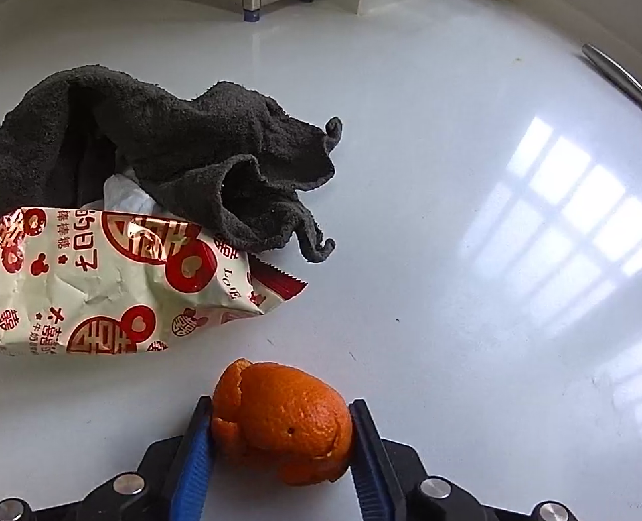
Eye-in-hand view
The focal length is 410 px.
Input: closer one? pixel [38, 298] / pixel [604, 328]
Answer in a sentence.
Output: I'd say pixel [38, 298].
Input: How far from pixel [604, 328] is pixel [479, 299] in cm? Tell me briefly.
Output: Just about 7.4 cm.
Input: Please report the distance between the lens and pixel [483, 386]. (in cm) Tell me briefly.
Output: Roughly 13.8 cm.
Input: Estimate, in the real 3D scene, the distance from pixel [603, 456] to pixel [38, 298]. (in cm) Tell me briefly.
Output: About 21.4 cm.
